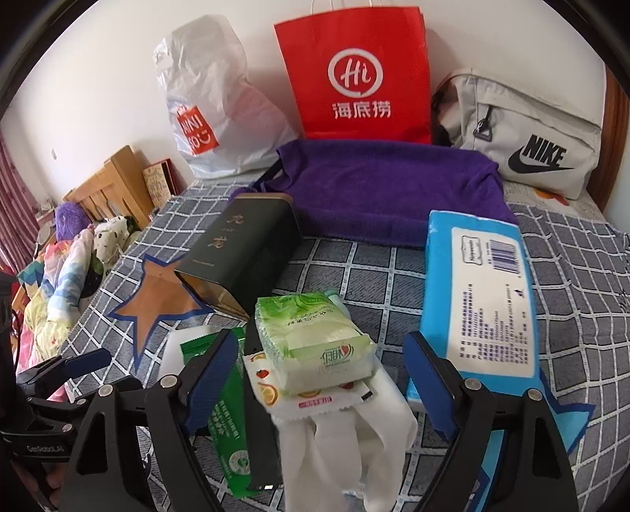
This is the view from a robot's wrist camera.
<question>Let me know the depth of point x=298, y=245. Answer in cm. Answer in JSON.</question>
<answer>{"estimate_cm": 27.4}</answer>
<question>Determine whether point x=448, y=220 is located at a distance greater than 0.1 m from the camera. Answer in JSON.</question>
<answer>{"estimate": true}</answer>
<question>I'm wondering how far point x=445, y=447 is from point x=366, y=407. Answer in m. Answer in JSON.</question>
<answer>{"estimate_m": 0.081}</answer>
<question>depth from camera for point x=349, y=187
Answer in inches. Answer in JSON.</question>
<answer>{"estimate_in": 12.9}</answer>
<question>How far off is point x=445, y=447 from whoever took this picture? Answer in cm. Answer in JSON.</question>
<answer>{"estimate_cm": 11.9}</answer>
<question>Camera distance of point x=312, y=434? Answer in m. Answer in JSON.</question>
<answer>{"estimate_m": 0.098}</answer>
